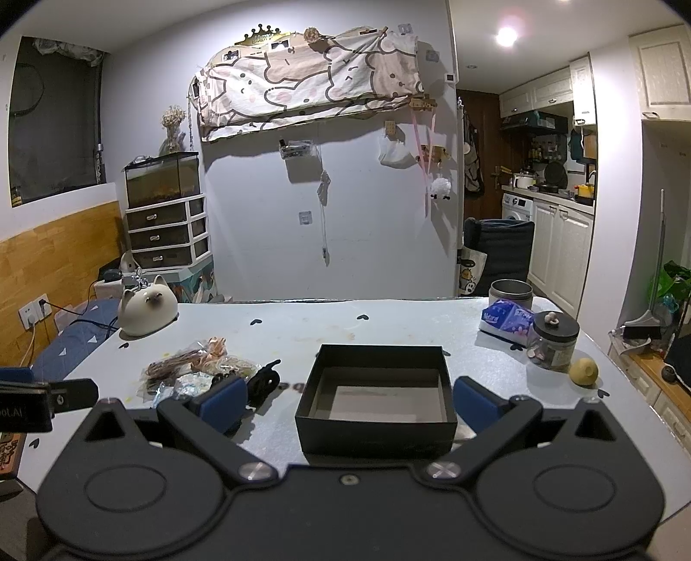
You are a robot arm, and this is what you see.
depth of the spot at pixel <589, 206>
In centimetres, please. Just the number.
160.6
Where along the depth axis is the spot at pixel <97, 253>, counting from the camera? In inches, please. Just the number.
46.5
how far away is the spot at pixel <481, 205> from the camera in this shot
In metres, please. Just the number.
3.206
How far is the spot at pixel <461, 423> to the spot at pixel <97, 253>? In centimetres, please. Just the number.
163.2
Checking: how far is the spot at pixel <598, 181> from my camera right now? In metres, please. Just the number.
1.462
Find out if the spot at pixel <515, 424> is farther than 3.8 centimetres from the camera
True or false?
true
